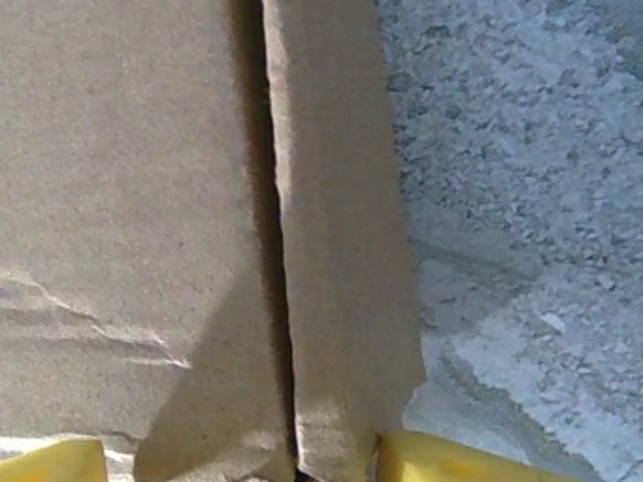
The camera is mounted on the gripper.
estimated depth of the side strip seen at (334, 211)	90 millimeters
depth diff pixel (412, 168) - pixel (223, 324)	22 millimeters
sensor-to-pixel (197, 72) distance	93 millimeters
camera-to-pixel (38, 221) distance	104 millimeters
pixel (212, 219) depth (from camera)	94 millimeters
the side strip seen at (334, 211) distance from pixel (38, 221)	45 millimeters
